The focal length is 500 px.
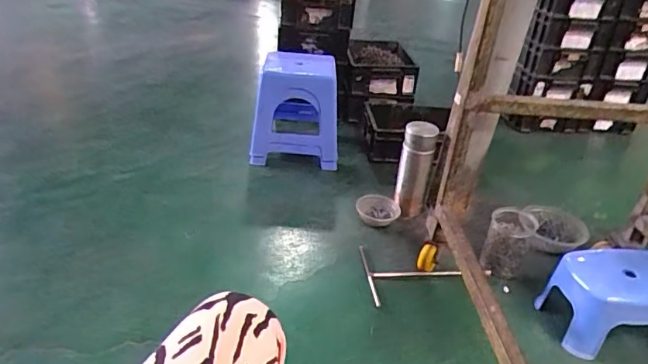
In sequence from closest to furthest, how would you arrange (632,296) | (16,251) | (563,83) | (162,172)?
(632,296), (16,251), (162,172), (563,83)

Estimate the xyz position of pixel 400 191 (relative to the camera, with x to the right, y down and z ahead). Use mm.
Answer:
(207, 26, 1366)

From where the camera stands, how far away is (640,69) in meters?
1.988

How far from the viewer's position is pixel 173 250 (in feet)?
3.858

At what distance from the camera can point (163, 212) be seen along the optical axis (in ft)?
4.132

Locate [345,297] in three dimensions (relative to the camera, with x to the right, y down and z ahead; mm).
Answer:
(46, 248, 1082)

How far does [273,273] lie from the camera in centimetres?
112.1

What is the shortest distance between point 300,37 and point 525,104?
2.925 ft

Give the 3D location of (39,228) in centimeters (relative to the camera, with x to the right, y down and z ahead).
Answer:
(-67.9, 11.2, 119.9)

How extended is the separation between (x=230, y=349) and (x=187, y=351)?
1.65 inches

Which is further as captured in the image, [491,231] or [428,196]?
[428,196]

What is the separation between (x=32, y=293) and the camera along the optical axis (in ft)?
3.374

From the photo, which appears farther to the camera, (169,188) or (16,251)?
(169,188)

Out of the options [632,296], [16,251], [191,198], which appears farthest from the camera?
[191,198]

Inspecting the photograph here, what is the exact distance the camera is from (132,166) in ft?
4.795

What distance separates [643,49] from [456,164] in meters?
1.420

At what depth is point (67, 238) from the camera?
1.183 metres

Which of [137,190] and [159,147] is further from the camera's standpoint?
[159,147]

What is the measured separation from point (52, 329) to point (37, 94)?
112.0 centimetres

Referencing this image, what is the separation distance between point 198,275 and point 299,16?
0.902m

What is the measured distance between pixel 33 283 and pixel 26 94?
947 millimetres

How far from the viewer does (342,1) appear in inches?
59.43

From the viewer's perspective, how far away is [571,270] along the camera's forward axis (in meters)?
1.034
